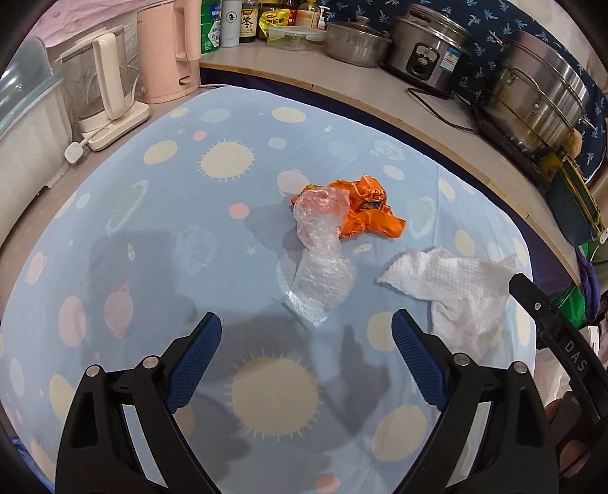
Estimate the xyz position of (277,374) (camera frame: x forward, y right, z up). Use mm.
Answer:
(145, -19, -89)

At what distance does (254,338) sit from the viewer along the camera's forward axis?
0.511 ft

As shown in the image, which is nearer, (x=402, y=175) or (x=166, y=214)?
(x=166, y=214)

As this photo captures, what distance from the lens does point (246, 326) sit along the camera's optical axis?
15.9 centimetres

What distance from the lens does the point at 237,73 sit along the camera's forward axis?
383mm

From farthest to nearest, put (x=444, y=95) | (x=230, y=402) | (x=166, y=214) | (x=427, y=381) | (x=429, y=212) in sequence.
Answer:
1. (x=444, y=95)
2. (x=429, y=212)
3. (x=166, y=214)
4. (x=230, y=402)
5. (x=427, y=381)

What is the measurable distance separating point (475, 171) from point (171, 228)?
1.455ft

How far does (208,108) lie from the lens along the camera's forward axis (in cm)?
29.8

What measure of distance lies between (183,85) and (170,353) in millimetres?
521

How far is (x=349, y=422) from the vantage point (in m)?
0.133

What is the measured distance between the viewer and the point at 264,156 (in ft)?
0.830

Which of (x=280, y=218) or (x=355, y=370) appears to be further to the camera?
(x=280, y=218)

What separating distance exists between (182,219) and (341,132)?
0.245 m

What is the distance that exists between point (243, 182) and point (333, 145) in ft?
0.443

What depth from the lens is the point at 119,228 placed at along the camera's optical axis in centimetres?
17.6

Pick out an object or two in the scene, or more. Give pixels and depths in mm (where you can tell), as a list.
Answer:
- rice cooker (429,49)
- crumpled white paper towel (452,292): 190 mm
- crumpled orange wrapper (370,209): 197 mm
- pink kettle (167,49)
- glass blender jug (99,83)
- clear plastic bag (319,258)

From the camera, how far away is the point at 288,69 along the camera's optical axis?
1.247ft

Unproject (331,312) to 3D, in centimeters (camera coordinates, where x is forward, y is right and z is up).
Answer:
(17.6, 2.0, -5.1)
